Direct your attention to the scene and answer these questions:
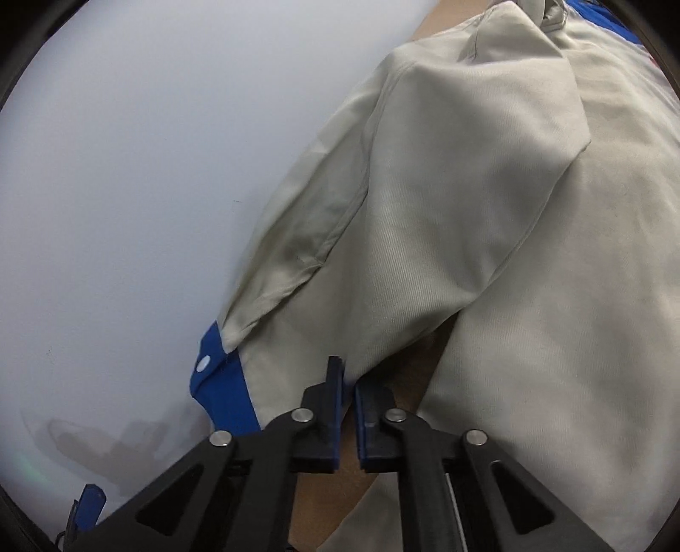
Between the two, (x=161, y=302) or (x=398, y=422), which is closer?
(x=398, y=422)

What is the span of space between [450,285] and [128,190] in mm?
168

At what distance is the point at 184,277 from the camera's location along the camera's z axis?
0.453ft

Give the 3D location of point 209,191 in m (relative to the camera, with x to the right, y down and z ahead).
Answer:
(-0.077, -0.059, 0.131)

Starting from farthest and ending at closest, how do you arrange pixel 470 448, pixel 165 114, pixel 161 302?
pixel 161 302
pixel 165 114
pixel 470 448

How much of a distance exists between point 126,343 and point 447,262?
18.4 centimetres

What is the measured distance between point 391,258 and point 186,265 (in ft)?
0.39

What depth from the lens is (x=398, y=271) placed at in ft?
0.34

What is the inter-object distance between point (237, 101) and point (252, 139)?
0.03 meters

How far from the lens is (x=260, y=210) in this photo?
15.7 centimetres

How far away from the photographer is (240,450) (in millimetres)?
66

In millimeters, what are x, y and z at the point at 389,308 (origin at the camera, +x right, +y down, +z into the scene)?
(18, 6, 101)

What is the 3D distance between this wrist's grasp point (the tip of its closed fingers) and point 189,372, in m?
0.11

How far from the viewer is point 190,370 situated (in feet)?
0.51

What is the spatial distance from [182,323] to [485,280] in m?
0.17

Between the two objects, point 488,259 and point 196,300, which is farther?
point 196,300

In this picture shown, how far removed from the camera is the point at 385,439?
0.07 m

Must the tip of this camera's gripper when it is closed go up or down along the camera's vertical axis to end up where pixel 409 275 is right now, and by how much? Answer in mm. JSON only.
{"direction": "up", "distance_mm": 44}

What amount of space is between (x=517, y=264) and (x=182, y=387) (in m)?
0.22

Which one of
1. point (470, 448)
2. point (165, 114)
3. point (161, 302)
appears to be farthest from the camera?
point (161, 302)

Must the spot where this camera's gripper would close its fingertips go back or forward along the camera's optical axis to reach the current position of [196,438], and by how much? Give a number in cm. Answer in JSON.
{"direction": "forward", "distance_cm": 4.4}

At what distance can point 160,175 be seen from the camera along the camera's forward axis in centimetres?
10.8

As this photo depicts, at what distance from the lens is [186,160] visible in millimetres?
115

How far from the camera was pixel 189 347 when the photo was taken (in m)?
0.15

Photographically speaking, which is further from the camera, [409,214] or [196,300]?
[196,300]

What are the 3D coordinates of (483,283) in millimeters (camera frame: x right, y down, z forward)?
(61, -4, 103)

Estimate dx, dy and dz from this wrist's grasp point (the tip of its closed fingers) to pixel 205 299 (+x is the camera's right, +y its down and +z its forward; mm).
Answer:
(-88, -33, 22)
